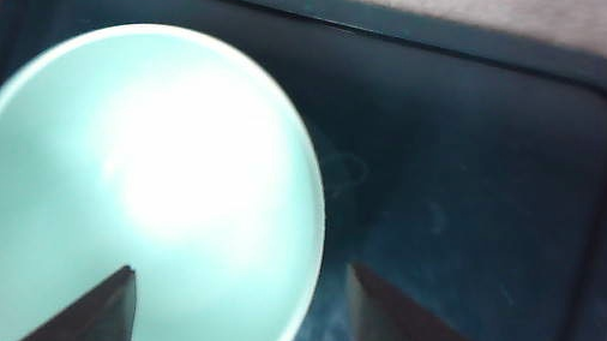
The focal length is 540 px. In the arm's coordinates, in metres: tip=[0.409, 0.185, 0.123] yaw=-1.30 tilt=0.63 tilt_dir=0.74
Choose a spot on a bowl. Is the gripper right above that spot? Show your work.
Bowl: pixel (142, 147)
Going straight down, the gripper lands at: (287, 275)
Gap right in the picture ≈ -0.064 m
Gap up in the picture ≈ 0.048 m
Picture right, in the arm's axes = (cos(yaw), sin(yaw)) = (cos(-1.30), sin(-1.30)) = (0.267, -0.964)
Picture up, in the arm's axes = (-sin(yaw), cos(yaw)) = (0.964, 0.267)
Move = gap right × picture right + gap up × picture up = -0.064 × (0.267, -0.964) + 0.048 × (0.964, 0.267) = (0.029, 0.075) m
Target = tip + move = (0.409, 0.185) + (0.029, 0.075) = (0.438, 0.260) m
Distance to move = √(0.029² + 0.075²) = 0.080 m
Lined up (within 0.02 m)? 0.080 ≥ 0.02, so no
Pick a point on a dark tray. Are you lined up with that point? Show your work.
Dark tray: pixel (462, 136)
Going straight down, the gripper lands at: (287, 275)
Gap right in the picture ≈ 0.055 m
Gap up in the picture ≈ 0.049 m
Picture right, in the arm's axes = (cos(yaw), sin(yaw)) = (cos(-1.30), sin(-1.30)) = (0.267, -0.964)
Picture up, in the arm's axes = (-sin(yaw), cos(yaw)) = (0.964, 0.267)
Move = gap right × picture right + gap up × picture up = 0.055 × (0.267, -0.964) + 0.049 × (0.964, 0.267) = (0.062, -0.040) m
Target = tip + move = (0.409, 0.185) + (0.062, -0.040) = (0.471, 0.145) m
Distance to move = √(0.062² + (-0.040)²) = 0.074 m
Lined up (within 0.02 m)? 0.074 ≥ 0.02, so no
